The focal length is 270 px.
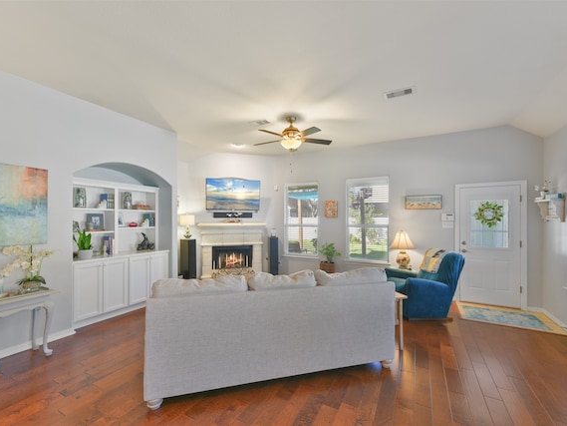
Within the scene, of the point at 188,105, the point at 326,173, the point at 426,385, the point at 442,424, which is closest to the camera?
the point at 442,424

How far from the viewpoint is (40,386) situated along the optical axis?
2283 millimetres

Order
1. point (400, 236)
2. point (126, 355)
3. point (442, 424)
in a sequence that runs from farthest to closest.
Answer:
point (400, 236) > point (126, 355) > point (442, 424)

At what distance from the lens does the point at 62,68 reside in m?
2.70

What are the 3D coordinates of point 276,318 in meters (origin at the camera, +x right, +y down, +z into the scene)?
(-0.06, 0.87, 2.25)

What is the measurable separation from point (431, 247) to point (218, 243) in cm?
419

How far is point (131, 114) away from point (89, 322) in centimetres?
287

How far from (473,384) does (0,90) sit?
5.24m

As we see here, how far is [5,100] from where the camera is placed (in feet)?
9.09

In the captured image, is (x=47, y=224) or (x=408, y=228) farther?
(x=408, y=228)

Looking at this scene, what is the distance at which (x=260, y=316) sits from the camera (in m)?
2.21

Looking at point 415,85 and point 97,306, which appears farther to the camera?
point 97,306

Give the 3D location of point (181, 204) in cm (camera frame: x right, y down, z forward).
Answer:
(-221, -19, 591)

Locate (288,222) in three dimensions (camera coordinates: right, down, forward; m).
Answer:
(0.12, 0.24, 6.39)

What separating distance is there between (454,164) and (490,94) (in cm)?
165

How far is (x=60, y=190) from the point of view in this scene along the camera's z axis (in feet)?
10.5

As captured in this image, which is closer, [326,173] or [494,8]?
[494,8]

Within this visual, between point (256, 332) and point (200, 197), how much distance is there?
4396 millimetres

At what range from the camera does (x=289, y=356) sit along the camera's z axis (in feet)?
7.52

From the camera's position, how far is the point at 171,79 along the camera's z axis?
2893 millimetres

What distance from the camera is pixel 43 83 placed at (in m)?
2.98

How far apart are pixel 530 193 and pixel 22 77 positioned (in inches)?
267

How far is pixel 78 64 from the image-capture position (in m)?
2.63
